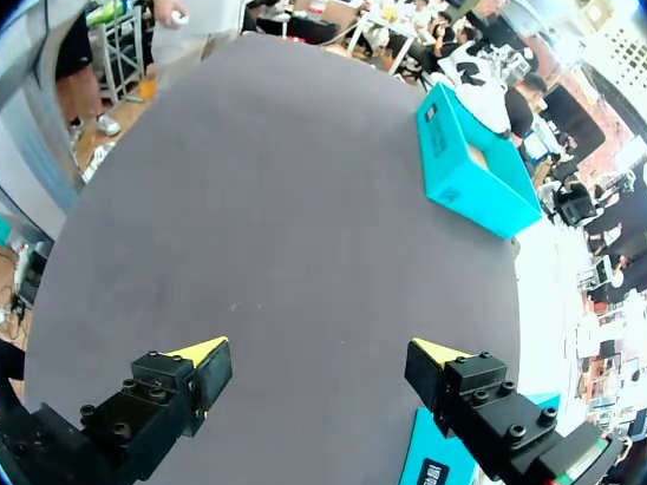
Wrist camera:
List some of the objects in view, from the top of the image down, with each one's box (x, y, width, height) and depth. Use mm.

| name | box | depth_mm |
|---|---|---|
| black office chair | [394, 57, 36, 36] | 2410 |
| turquoise storage bin | [417, 85, 125, 153] | 426 |

